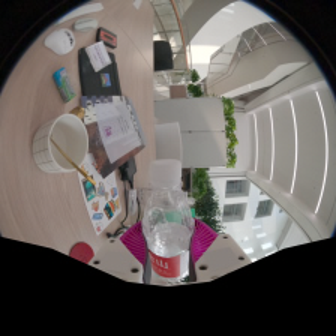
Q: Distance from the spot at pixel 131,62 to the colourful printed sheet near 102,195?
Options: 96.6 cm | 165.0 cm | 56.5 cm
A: 56.5 cm
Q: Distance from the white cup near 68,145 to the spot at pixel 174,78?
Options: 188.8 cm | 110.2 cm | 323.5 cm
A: 323.5 cm
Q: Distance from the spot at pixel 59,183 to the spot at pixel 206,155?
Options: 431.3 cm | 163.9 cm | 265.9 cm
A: 265.9 cm
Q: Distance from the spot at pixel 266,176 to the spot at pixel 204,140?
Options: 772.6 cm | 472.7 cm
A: 472.7 cm
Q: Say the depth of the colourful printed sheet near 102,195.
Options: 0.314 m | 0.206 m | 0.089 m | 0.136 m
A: 0.314 m
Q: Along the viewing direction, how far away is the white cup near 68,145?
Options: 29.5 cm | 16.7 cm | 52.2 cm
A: 16.7 cm
